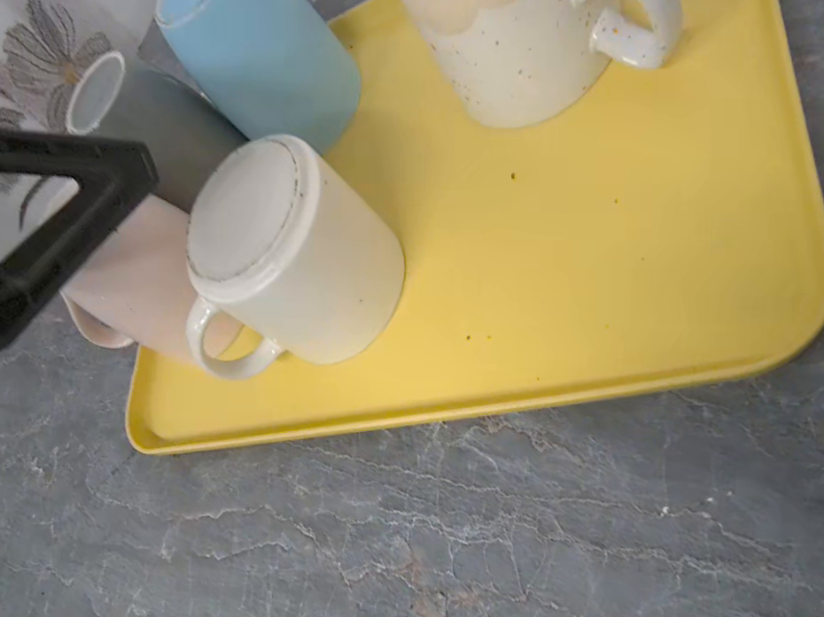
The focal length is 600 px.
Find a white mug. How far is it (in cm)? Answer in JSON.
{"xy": [295, 260], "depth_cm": 25.8}
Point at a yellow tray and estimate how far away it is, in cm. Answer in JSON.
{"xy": [620, 253], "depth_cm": 26.2}
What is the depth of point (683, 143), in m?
0.262
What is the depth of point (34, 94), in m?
0.561
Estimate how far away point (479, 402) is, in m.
0.277
